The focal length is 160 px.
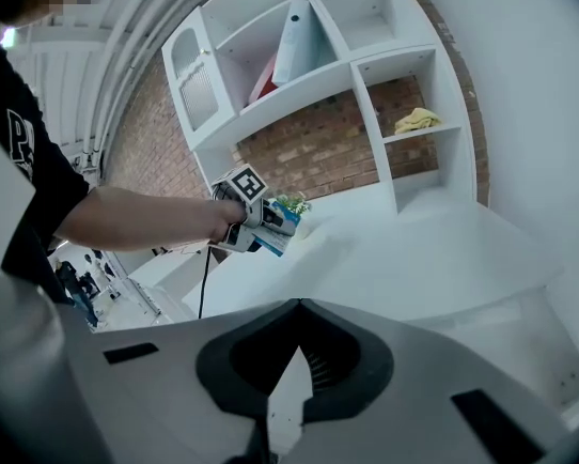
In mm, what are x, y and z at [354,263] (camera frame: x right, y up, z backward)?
(156, -78, -372)

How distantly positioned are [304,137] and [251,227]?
2.109 feet

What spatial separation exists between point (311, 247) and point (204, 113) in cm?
67.8

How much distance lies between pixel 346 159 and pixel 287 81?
1.463 feet

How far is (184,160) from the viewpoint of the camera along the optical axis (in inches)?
43.05

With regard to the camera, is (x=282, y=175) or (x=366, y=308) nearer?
(x=366, y=308)

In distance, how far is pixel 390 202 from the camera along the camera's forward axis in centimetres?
47.5

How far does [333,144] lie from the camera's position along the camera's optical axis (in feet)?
2.278

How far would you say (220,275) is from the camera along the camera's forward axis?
601 mm

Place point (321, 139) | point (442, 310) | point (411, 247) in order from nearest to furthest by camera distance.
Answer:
point (442, 310) → point (411, 247) → point (321, 139)

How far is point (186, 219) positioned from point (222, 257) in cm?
125.2

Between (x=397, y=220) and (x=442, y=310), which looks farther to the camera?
(x=397, y=220)

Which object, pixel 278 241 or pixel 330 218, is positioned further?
pixel 330 218

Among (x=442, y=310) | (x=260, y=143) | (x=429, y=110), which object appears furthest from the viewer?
(x=260, y=143)

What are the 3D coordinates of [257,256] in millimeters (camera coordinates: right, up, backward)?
(-124, -95, -630)

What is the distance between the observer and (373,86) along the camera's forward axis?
50.1 cm

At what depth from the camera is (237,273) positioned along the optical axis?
56.4 cm

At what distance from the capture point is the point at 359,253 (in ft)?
1.297

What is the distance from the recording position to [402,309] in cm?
21.6

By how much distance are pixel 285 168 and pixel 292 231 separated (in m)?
0.591

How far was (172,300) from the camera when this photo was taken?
915 millimetres

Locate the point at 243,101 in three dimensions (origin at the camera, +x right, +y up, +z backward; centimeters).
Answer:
(-19.2, 51.0, -51.5)

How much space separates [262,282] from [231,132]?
0.623m
